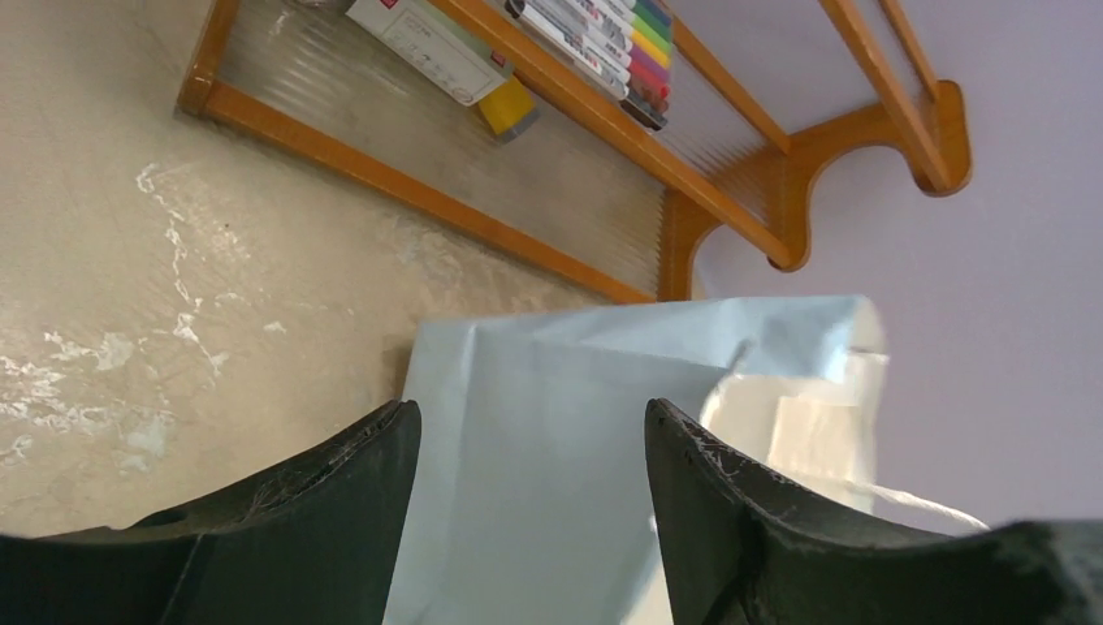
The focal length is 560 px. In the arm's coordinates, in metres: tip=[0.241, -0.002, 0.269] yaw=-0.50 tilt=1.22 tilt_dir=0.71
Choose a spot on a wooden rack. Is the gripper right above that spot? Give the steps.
Wooden rack: at (913, 123)
Going straight down, the gripper lands at: (236, 431)
Gap right in the image ≈ 0.328 m
Gap up in the image ≈ 0.218 m
Image right, in the arm's axes = (cos(yaw), sin(yaw)) = (cos(-0.50), sin(-0.50)) = (0.878, -0.479)
Image up, in the arm's axes = (-sin(yaw), cos(yaw)) = (0.479, 0.878)
Move = gap right * image right + gap up * image up = 0.328 * (0.878, -0.479) + 0.218 * (0.479, 0.878) = (0.392, 0.034) m
Goal = tip + move = (0.241, -0.002) + (0.392, 0.034) = (0.633, 0.032) m
Distance to move = sqrt(0.392^2 + 0.034^2) = 0.393 m
Lined up (within 0.02 m)? 0.393 >= 0.02, so no
